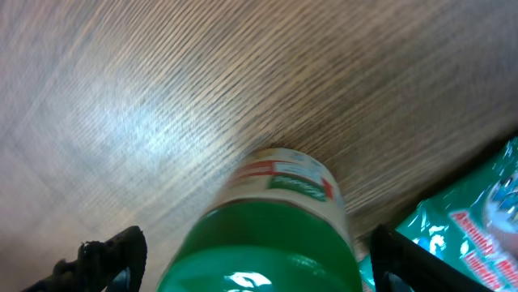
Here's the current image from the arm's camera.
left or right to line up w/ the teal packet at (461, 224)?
right
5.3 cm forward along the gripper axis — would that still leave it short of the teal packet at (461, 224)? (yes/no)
no
